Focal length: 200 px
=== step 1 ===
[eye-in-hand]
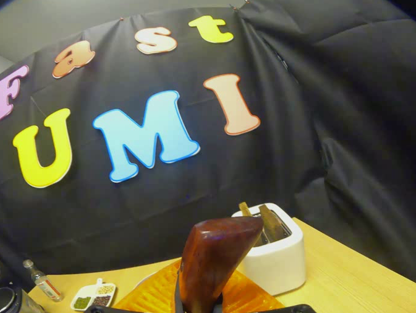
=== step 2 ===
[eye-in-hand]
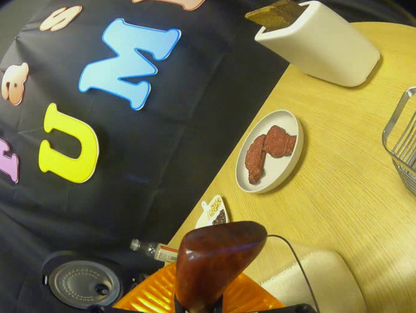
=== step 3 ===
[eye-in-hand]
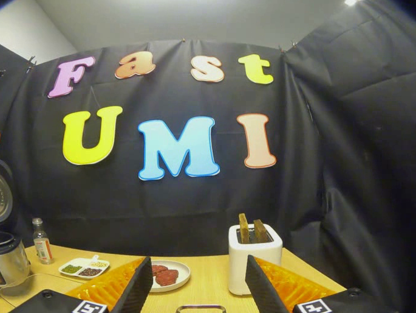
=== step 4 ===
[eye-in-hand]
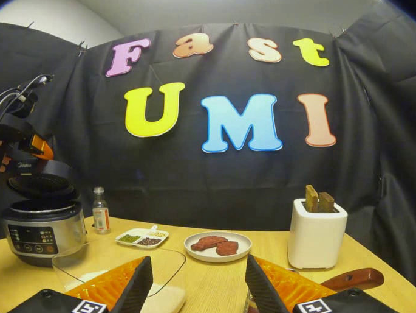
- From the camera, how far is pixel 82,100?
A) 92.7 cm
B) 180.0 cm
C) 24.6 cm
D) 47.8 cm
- A
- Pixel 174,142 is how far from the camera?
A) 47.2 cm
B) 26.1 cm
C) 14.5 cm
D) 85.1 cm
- D
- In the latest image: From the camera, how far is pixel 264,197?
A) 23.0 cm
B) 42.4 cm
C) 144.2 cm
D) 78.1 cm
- D
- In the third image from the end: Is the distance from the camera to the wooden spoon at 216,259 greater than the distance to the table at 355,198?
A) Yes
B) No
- B
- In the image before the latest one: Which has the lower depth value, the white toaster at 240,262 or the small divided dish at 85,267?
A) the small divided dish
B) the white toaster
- B
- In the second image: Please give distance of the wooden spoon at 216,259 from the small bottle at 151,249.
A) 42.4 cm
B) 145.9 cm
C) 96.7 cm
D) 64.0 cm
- D
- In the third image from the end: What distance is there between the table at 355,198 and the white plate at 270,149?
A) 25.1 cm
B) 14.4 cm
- A
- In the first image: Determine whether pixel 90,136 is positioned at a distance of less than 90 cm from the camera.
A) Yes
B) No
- A
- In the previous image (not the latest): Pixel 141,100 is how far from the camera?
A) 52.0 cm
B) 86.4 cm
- B
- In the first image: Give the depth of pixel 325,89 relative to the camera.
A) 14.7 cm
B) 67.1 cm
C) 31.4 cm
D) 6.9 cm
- B
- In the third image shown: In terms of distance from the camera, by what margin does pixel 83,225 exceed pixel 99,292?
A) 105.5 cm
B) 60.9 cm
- B
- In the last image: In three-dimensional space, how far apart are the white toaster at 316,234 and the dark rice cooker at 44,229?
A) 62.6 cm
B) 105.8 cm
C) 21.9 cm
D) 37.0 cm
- A
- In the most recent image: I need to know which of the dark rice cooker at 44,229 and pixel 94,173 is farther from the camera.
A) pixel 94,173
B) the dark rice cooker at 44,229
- A
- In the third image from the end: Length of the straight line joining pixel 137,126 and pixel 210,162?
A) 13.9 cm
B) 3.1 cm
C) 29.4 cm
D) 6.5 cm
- C
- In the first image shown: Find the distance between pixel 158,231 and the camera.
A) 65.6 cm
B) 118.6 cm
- A
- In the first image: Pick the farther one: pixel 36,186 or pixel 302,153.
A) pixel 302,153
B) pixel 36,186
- A
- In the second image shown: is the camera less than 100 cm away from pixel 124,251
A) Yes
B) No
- A
